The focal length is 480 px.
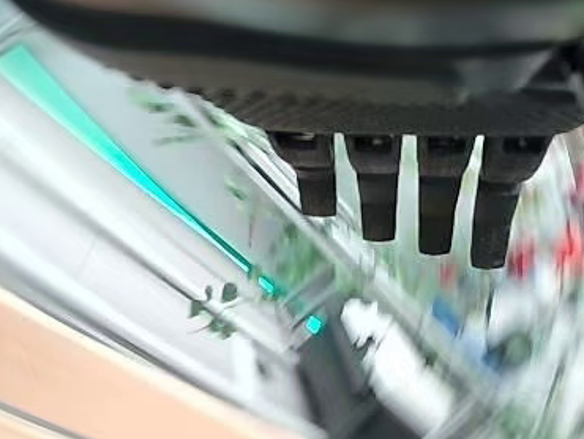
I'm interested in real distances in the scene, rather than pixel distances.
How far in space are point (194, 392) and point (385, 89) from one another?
0.336 m

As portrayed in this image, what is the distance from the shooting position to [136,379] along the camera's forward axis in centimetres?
32.9

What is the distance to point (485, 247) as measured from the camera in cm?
13.6

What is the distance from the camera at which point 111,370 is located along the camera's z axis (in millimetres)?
323

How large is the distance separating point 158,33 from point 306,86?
0.016 m

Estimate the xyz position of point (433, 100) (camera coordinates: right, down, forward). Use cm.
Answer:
(1.8, -1.5, 6.1)

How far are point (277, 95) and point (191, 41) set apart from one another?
0.037 ft

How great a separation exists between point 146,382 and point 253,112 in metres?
0.299

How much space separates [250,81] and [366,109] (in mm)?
16

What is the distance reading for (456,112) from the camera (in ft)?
0.210

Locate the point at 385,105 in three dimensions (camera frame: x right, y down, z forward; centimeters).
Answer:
(1.2, -1.5, 6.4)

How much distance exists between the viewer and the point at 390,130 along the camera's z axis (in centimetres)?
7.7

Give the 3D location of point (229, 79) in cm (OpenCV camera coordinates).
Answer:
(-0.7, -1.6, 6.3)

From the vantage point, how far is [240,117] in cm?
7.7

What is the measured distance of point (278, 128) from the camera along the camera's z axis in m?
0.083

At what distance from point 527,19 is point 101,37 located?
0.045 metres

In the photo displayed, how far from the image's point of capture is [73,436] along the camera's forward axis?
32.3 cm

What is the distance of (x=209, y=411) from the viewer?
350 millimetres
